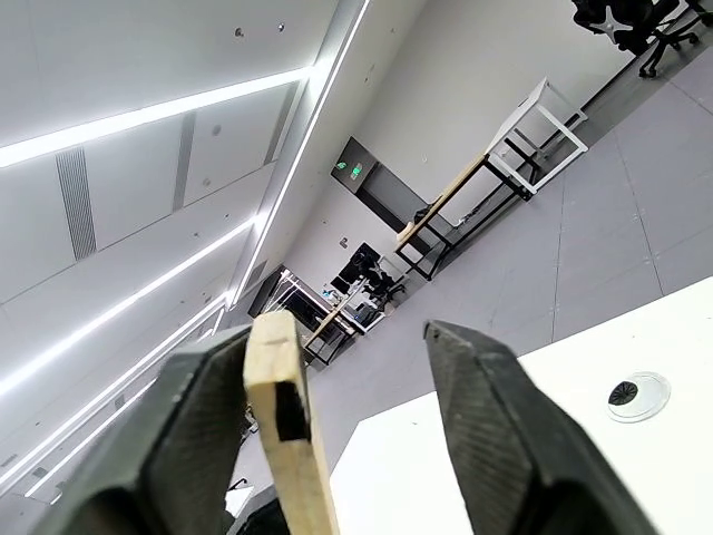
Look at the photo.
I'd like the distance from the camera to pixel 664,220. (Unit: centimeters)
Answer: Depth: 148.0 cm.
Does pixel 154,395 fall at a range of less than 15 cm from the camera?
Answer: Yes.
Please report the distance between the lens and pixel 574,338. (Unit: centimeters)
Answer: Looks like 44.1 cm.
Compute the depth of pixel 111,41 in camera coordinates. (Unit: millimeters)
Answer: Somewhere near 1707 mm.
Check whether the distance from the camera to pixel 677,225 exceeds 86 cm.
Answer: Yes.
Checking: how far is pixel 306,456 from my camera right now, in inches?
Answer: The camera is 3.2 in from pixel 306,456.
